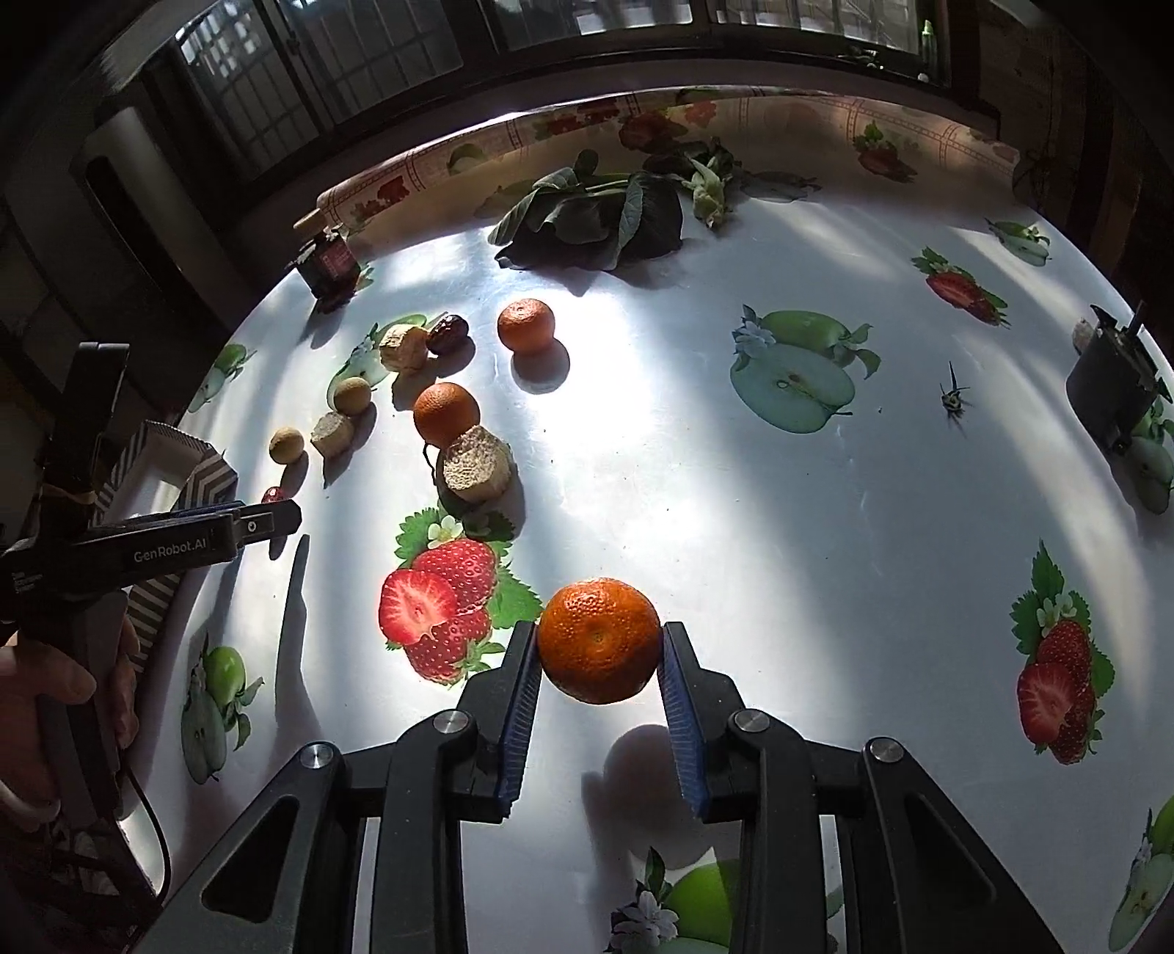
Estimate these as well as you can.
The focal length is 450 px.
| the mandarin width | 31 millimetres |
